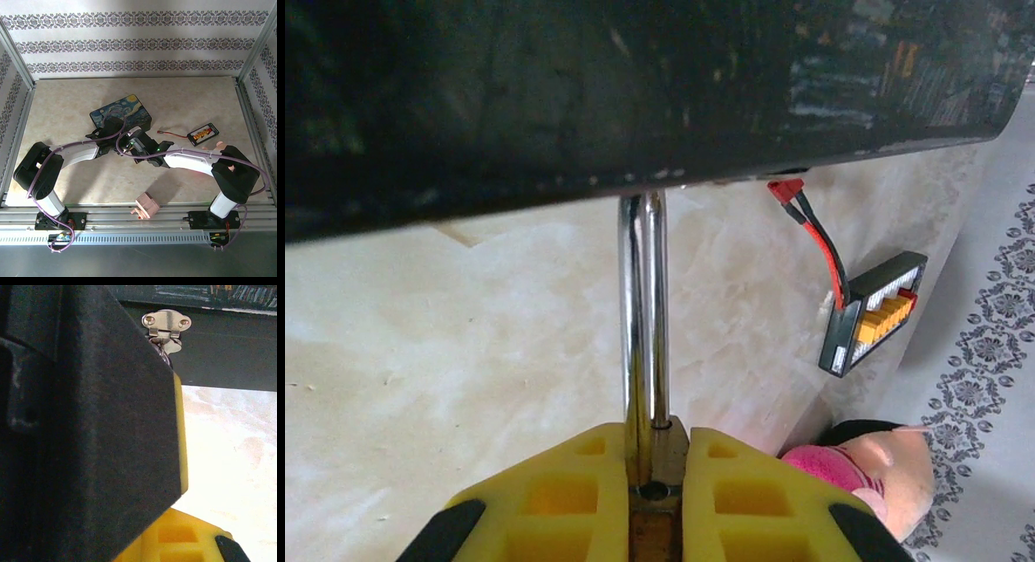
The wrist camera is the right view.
What's the camera depth reading for the padlock at (642, 317)? (Unit: centimetres) Round it.
7 centimetres
In the camera on the hand, the padlock at (642, 317) is how much up or down from the gripper center line? (Unit: centimetres) Round it.
up: 4 centimetres
